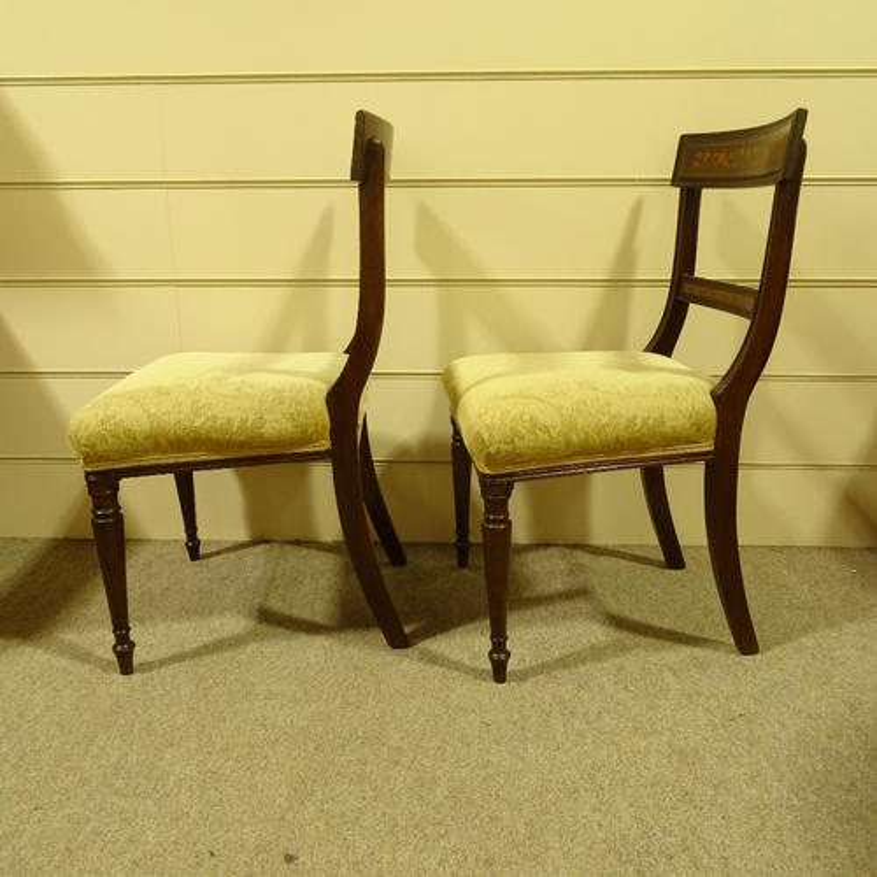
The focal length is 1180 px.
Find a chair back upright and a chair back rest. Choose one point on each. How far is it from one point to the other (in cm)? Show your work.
Chair back upright: at (737, 299), depth ≈ 189.1 cm
Chair back rest: at (369, 258), depth ≈ 178.2 cm
Gap in the image plane ≈ 58.4 cm
Depth gap = 189.1 − 178.2 = 10.9 cm
Distance = √(gap in the image plane² + depth gap²) = √(58.4² + 10.9²) = 59.4 cm
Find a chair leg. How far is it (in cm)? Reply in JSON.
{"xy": [362, 537], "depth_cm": 191.9}
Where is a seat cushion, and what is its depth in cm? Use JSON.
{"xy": [209, 409], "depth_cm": 179.8}
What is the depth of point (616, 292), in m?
2.23
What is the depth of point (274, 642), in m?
2.01
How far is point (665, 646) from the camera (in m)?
1.99
